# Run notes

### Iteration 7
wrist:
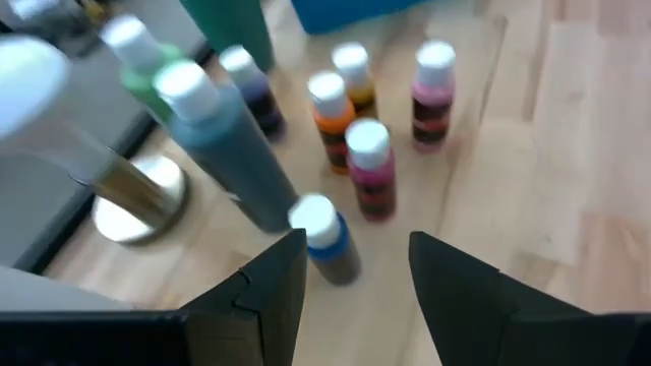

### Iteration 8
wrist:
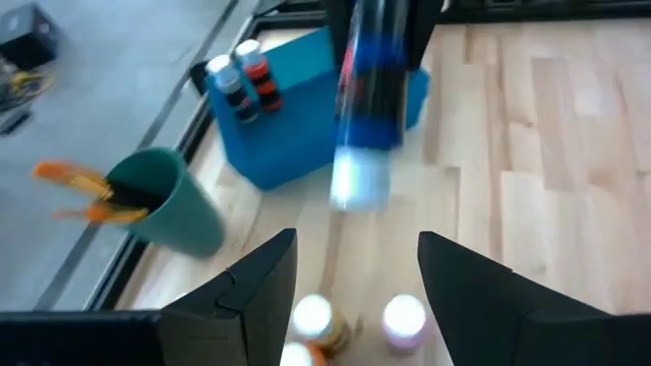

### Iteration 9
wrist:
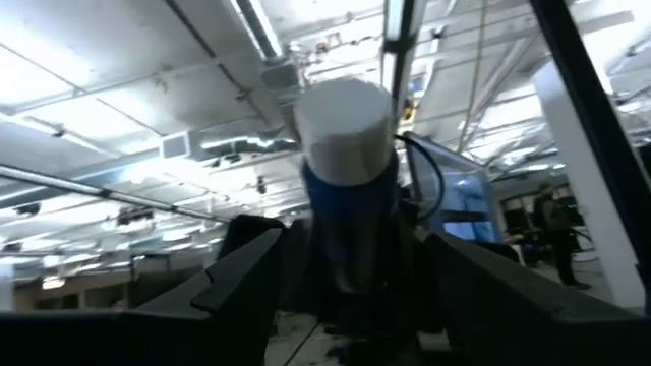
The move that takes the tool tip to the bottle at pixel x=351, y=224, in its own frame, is 0.002 meters left, 0.004 meters up and 0.007 meters forward.
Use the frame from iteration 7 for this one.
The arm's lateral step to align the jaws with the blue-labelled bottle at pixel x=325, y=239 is 0.012 meters left.
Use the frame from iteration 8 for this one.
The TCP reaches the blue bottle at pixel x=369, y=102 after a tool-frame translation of 0.005 meters right, 0.042 meters up and 0.034 meters forward.
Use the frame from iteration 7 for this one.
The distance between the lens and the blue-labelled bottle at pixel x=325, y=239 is 0.196 meters.
